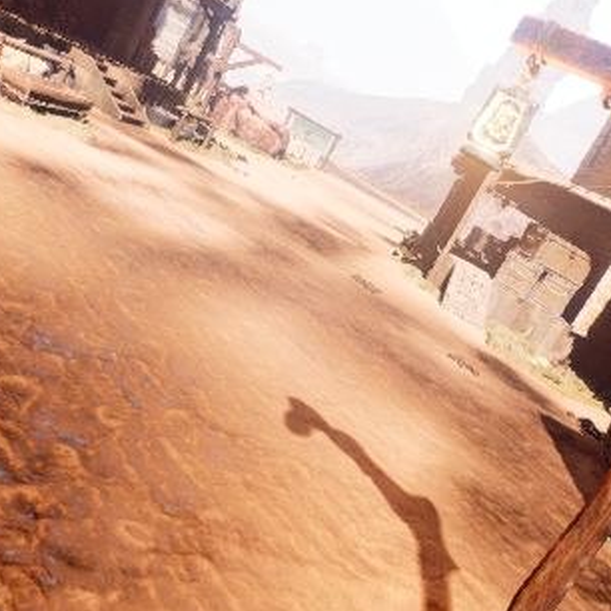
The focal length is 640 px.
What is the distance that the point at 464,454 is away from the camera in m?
6.37

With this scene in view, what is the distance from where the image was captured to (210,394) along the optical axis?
4.95 metres

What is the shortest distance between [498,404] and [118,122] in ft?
35.2

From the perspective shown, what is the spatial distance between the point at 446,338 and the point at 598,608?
691cm

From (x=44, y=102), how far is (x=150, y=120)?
6.75 m

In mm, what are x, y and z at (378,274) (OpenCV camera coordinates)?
(1667, -671, 13893)

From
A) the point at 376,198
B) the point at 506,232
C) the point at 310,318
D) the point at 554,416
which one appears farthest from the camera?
the point at 506,232

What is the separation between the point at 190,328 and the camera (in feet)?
19.5

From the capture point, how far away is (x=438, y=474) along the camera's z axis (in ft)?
18.4

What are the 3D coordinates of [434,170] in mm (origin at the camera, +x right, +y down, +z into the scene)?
(13226, -13512, 63125)

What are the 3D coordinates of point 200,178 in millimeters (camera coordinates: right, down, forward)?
(-2068, -2616, 13650)

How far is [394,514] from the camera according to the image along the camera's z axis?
179 inches

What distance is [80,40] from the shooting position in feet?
55.1

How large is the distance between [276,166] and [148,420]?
22.0 m

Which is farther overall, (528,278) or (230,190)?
(528,278)

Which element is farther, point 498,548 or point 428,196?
point 428,196

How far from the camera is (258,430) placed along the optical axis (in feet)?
15.7

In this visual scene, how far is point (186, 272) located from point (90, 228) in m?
1.08

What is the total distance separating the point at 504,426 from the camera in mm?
8014

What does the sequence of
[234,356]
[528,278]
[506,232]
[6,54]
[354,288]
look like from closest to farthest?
[234,356] → [354,288] → [6,54] → [528,278] → [506,232]

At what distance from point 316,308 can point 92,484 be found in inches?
218

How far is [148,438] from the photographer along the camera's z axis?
13.2 ft
